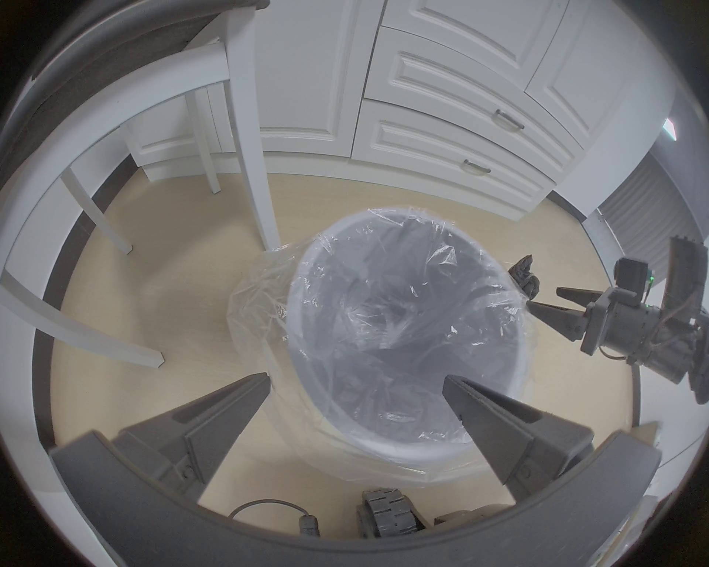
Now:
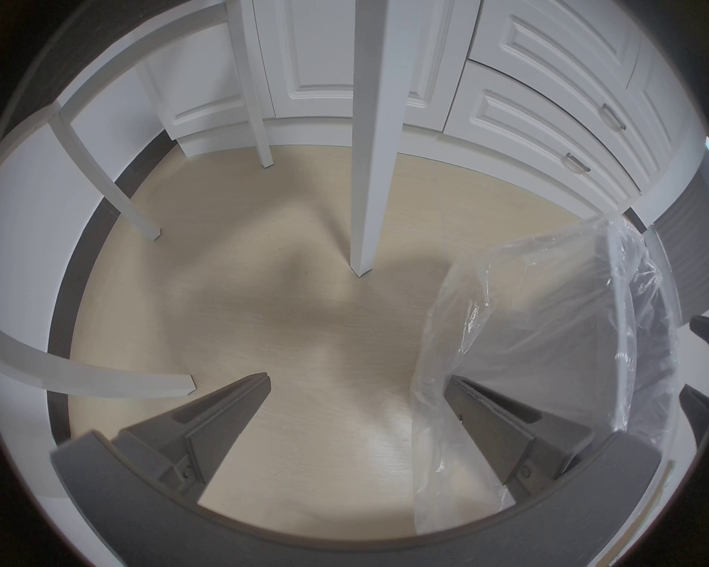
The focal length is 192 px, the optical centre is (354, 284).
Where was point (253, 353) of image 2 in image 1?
[206, 330]
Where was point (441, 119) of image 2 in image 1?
[348, 148]
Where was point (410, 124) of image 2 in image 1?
[325, 154]
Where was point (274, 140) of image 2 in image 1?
[220, 169]
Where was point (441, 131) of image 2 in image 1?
[349, 157]
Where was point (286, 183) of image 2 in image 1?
[230, 207]
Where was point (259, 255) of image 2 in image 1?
[210, 262]
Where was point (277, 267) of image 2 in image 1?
[223, 270]
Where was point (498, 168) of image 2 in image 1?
[403, 181]
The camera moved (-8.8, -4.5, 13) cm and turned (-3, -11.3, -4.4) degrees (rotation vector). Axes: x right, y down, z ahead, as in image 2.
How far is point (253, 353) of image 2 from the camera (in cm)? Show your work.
Same point in image 1: (206, 330)
Lens distortion: too large to triangulate
Depth ≈ 24.5 cm
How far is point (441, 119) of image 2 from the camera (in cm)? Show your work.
Same point in image 1: (348, 148)
Lens distortion: too large to triangulate
Depth ≈ 32.1 cm
